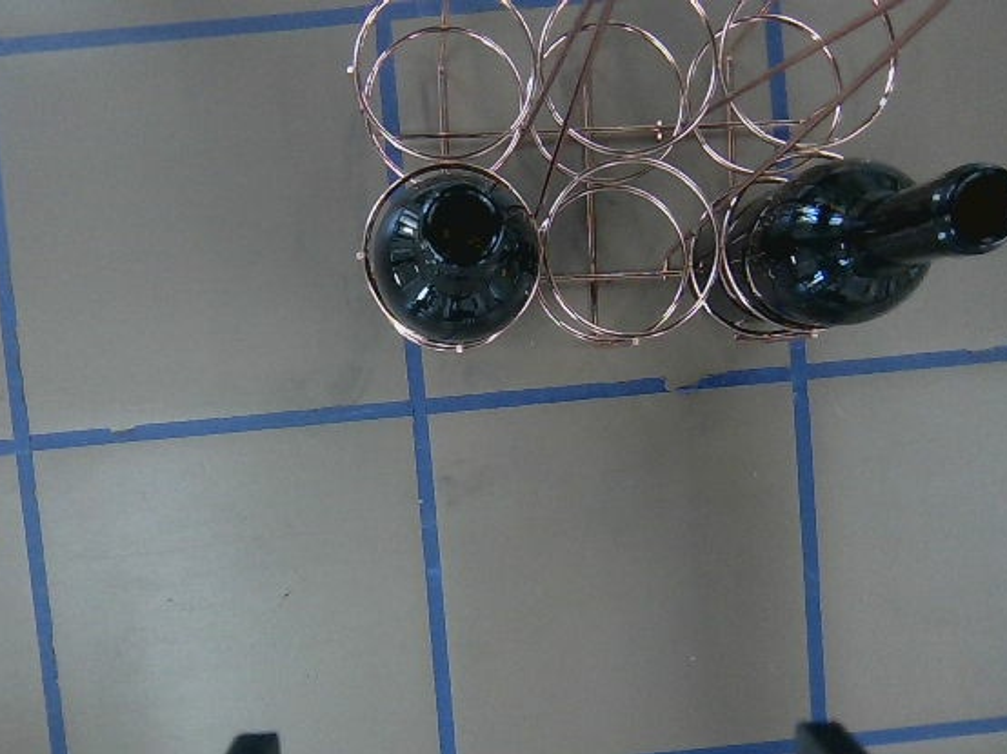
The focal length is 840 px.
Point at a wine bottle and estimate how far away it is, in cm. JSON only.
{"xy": [838, 244], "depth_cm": 34.2}
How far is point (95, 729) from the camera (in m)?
0.529
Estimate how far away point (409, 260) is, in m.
0.342
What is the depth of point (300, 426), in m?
0.520
